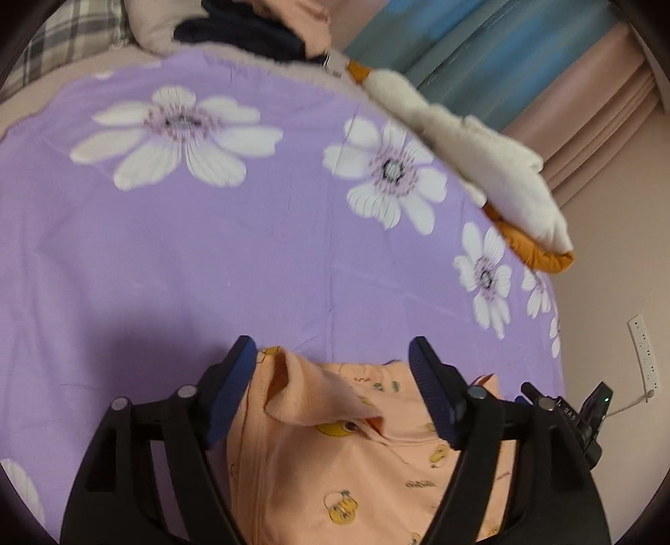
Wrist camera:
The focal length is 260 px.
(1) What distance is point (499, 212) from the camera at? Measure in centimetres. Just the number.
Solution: 56.0
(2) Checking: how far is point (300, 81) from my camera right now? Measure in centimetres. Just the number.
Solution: 35.8
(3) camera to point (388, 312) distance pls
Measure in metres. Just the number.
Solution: 0.258
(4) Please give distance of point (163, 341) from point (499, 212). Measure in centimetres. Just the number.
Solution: 71.5
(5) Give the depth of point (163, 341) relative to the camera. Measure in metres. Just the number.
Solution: 0.129
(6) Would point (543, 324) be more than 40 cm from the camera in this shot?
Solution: Yep.
